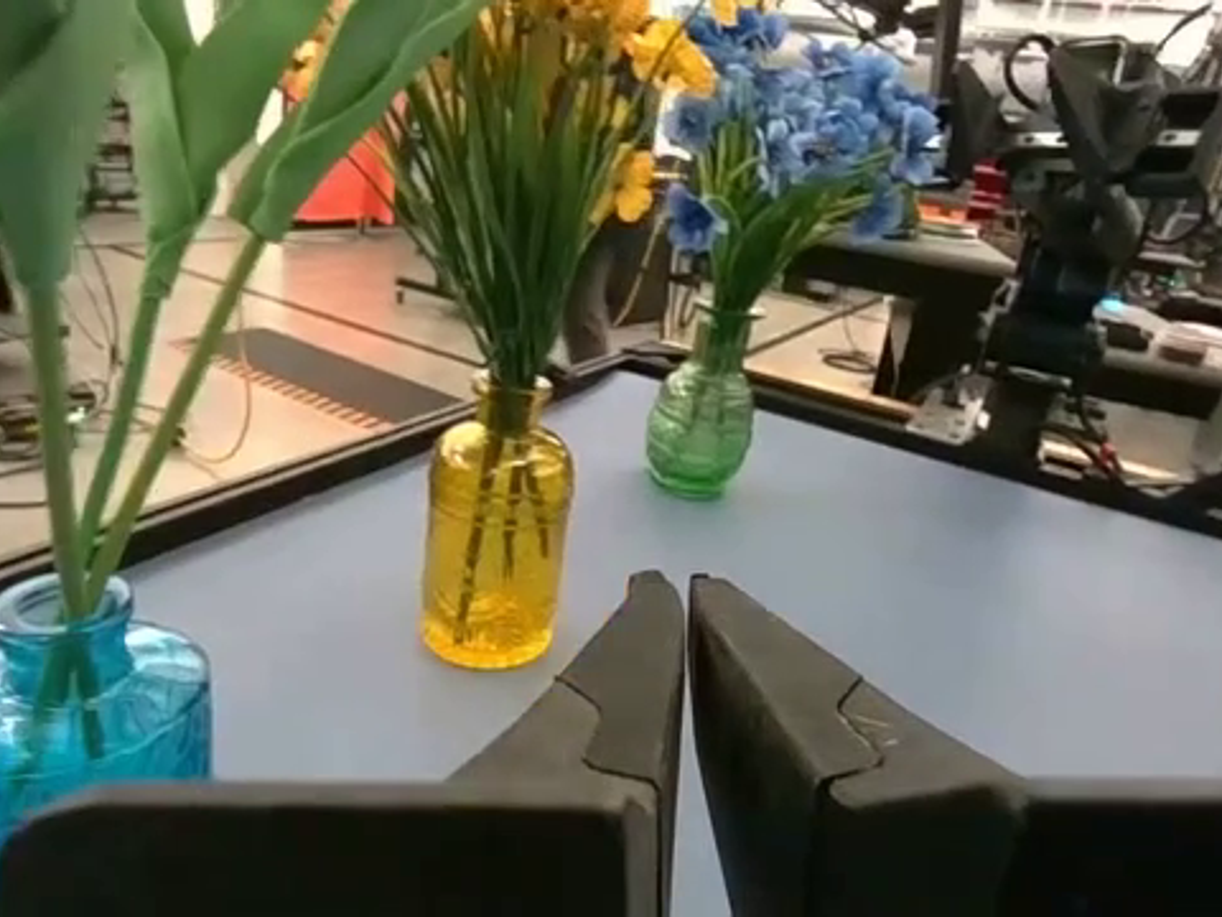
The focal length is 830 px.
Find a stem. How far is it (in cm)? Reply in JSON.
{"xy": [113, 556], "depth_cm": 19.2}
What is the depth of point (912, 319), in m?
1.056
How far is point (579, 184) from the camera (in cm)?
30.5
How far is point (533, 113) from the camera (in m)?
0.285
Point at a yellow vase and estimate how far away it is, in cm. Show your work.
Position in the image: (505, 469)
Opposite edges: (488, 669), (507, 389)
Size in pixels = √((507 − 488)² + (669 − 389)²) = 281 px
Real size ≈ 12.4 cm
Depth = focal length × real size ÷ size in pixels = 830 × 12.4 ÷ 281 = 36.6 cm
